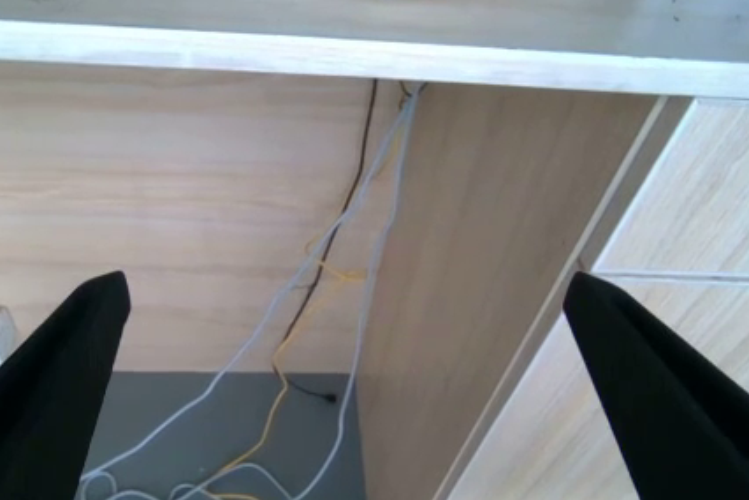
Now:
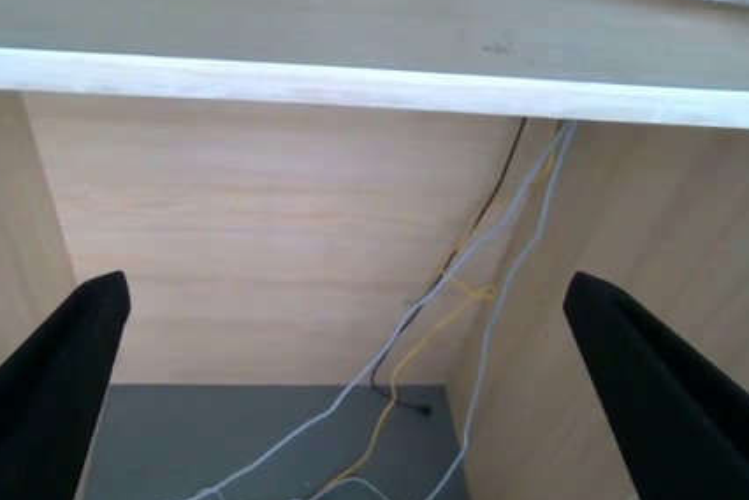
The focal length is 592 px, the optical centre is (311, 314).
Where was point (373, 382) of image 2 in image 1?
[273, 370]
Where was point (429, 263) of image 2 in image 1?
[309, 247]
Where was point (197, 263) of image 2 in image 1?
[78, 246]
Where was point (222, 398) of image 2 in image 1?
[128, 384]
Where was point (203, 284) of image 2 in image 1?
[88, 268]
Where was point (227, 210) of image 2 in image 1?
[96, 193]
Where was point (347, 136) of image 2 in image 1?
[197, 117]
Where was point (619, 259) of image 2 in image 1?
[443, 235]
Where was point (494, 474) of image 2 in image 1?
[377, 460]
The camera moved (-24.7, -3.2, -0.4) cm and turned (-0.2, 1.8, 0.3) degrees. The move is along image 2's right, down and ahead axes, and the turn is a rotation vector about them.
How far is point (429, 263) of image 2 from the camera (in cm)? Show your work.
Match in image 1: (309, 247)
Lens distortion: small
Corrected for the turn = (309, 247) rotated by (0.2, -1.8, -0.3) degrees = (290, 245)
Parallax in x = 290 - 429 = -139 px
Pixels from centre = 290 - 311 = -21 px
Depth = (focal length * move right - pixels from centre * move ahead) / parallax = (592 * (-24.7) - (-21) * (-0.4)) / (-139) = (-14622.4 - 8.4) / (-139) = -14630.8 / (-139) = 105.3 cm
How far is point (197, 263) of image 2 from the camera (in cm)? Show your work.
Match in image 1: (78, 246)
Lens distortion: small
Corrected for the turn = (78, 246) rotated by (0.2, -1.8, -0.3) degrees = (56, 244)
Parallax in x = 56 - 197 = -141 px
Pixels from centre = 56 - 311 = -255 px
Depth = (focal length * move right - pixels from centre * move ahead) / parallax = (592 * (-24.7) - (-255) * (-0.4)) / (-141) = (-14622.4 - 102) / (-141) = -14724.4 / (-141) = 104.4 cm
